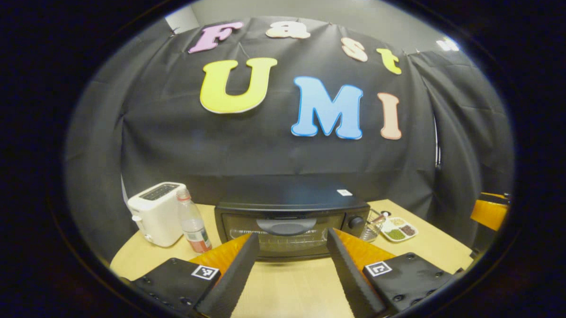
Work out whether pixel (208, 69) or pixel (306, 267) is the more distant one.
pixel (208, 69)
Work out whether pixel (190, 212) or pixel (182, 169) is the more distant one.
pixel (182, 169)
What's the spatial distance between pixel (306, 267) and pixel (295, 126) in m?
0.592 metres
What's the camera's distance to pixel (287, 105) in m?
0.632 metres
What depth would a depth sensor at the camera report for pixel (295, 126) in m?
0.643 metres
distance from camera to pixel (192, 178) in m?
0.614 metres
